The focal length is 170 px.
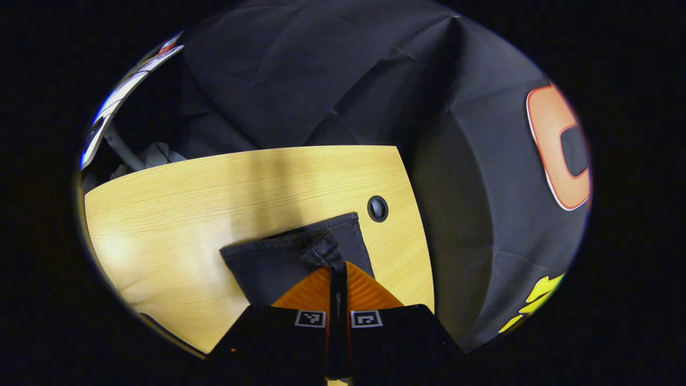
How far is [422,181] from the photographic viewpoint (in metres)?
0.33

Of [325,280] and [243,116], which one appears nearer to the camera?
[325,280]

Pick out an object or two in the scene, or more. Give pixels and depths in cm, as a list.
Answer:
- light wooden table (214, 193): 17.2 cm

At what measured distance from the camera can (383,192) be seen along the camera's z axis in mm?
334

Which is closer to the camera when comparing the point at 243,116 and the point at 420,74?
the point at 420,74

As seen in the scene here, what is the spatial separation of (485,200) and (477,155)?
3.38 inches

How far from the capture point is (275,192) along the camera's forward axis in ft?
0.72

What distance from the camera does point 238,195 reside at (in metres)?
0.19

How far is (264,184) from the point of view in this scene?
0.21 m

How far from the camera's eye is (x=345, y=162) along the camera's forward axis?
11.72 inches

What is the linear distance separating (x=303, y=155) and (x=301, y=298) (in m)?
0.22

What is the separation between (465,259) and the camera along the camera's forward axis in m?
0.25

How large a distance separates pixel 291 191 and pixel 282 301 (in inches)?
6.85

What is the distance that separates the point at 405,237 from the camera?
0.34 meters

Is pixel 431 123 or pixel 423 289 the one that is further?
pixel 423 289

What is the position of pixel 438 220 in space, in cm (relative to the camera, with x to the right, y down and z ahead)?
(19.8, 5.7, 30.7)

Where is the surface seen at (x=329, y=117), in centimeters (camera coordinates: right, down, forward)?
(-3.8, -29.4, 51.2)

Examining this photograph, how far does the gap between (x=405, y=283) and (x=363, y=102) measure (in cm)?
52.9
